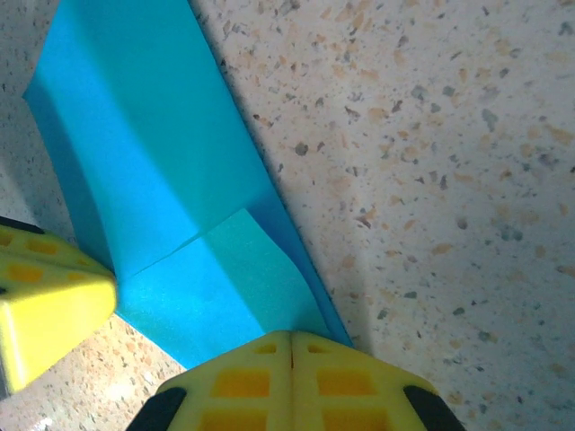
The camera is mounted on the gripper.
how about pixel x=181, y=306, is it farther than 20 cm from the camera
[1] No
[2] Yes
1
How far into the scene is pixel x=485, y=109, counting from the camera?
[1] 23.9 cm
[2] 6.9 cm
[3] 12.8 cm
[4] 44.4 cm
2
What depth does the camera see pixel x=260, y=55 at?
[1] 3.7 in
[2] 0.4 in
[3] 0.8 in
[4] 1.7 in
1
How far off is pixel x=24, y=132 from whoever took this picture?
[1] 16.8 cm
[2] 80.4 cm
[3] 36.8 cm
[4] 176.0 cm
1
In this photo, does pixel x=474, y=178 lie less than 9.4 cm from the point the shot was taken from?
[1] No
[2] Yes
2
